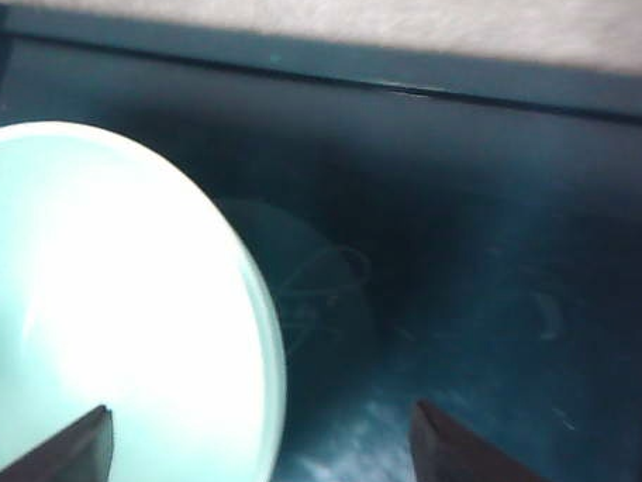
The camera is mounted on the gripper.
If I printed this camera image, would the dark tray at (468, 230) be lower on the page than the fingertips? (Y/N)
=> N
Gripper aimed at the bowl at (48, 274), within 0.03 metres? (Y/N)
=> N
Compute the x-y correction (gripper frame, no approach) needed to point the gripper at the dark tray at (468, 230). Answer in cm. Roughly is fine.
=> 5 centimetres to the right; 2 centimetres up
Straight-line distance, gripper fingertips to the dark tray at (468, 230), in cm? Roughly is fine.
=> Approx. 8 centimetres
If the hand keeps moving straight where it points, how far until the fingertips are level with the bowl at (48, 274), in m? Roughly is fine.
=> Approx. 0.08 metres
